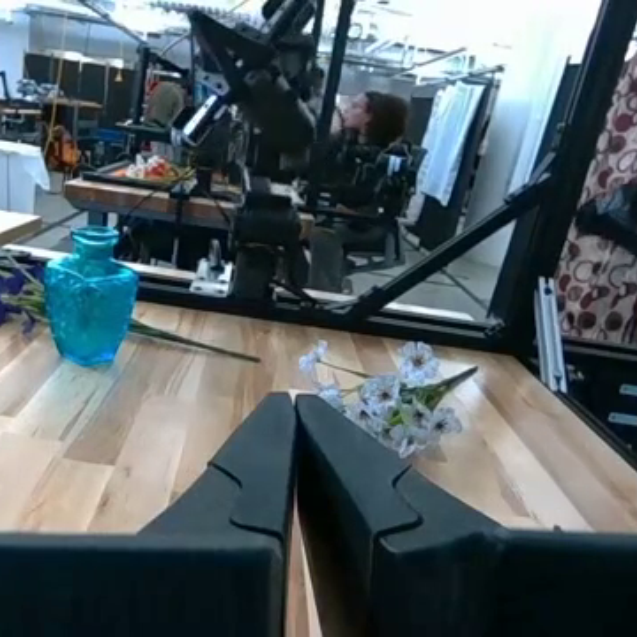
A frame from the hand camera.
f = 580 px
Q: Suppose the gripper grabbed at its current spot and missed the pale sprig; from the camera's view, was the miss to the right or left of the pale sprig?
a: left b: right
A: a
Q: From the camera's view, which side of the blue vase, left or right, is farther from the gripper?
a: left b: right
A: a
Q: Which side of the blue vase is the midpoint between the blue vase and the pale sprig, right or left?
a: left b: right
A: b
